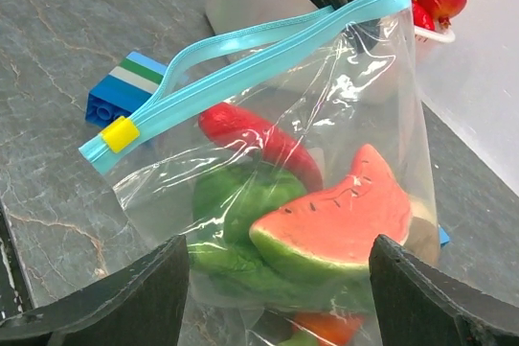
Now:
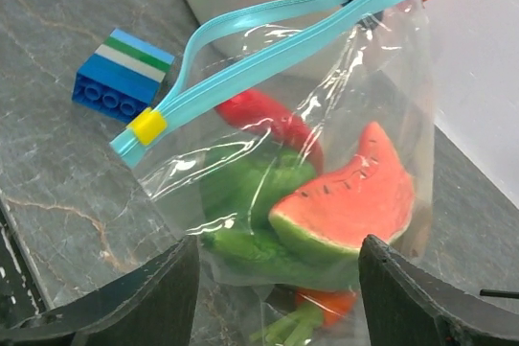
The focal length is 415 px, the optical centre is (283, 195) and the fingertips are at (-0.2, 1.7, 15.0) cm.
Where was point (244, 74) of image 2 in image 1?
[221, 85]
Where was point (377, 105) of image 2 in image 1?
[371, 128]
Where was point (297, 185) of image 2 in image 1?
[283, 202]
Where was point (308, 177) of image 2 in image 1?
[296, 195]
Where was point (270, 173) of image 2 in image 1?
[253, 189]
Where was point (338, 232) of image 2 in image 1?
[325, 247]
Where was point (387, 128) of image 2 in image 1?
[382, 150]
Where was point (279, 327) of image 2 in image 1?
out of view
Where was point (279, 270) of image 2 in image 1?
[265, 287]
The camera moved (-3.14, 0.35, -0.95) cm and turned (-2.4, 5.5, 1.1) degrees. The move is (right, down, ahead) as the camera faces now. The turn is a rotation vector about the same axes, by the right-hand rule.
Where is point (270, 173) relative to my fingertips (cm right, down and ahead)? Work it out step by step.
In image 1: (253, 189)
Lens distortion: small
With the camera's turn undone = (253, 189) rotated by (2.4, -5.5, -1.1) degrees = (212, 172)
Disparity in x = 212 - 270 = -58 px
Pixels from centre = 212 - 283 = -71 px
Depth = (focal length * move right - pixels from centre * move ahead) / disparity = (415 * (-3.14) - (-71) * (-0.95)) / (-58) = (-1303.1 - 67.45) / (-58) = -1370.55 / (-58) = 23.6 cm
Right of the camera = (x - centre x) * depth / focal length = (270 - 283) * 23.6 / 415 = -0.7 cm
Down from the camera = (y - centre y) * depth / focal length = (173 - 195) * 23.6 / 415 = -1.3 cm
From the fingertips = (right, down, depth) - fingertips = (-0.7, -1.3, 23.6) - (-0.2, 1.7, 15.0) = (-0.5, -3.0, 8.6) cm
Between the fingers? no
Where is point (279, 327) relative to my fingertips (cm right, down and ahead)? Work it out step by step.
In image 1: out of view, so can't triangulate
Estimated depth: about 30.7 cm
Right of the camera = (x - centre x) * depth / focal length = (279 - 283) * 30.7 / 415 = -0.3 cm
Down from the camera = (y - centre y) * depth / focal length = (327 - 195) * 30.7 / 415 = 9.8 cm
From the fingertips = (right, down, depth) - fingertips = (-0.3, 9.8, 30.7) - (-0.2, 1.7, 15.0) = (-0.1, 8.1, 15.7) cm
Between the fingers? no
